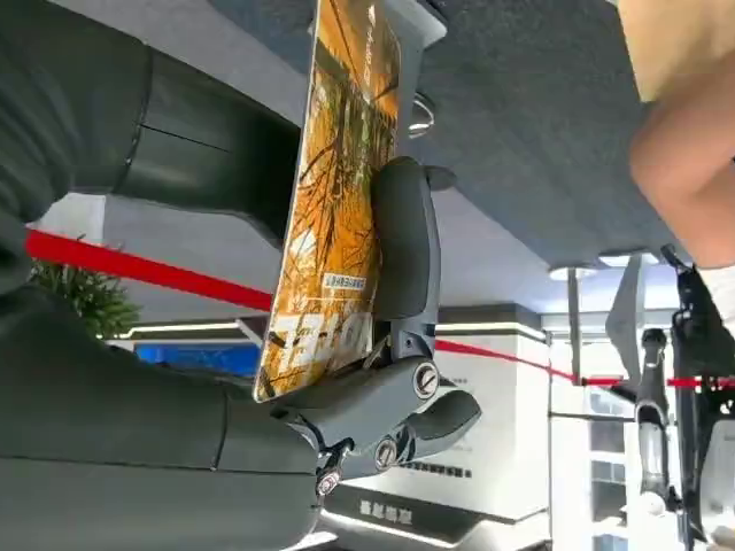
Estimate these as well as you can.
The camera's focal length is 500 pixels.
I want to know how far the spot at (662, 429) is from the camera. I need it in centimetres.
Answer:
Approximately 163.4 centimetres.
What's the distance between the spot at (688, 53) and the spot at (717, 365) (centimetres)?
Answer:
Just about 145.7 centimetres.
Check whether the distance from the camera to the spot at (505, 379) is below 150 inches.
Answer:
No.
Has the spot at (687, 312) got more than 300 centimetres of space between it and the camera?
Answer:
No.
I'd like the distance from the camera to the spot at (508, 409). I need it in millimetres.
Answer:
Depth: 5064 millimetres.
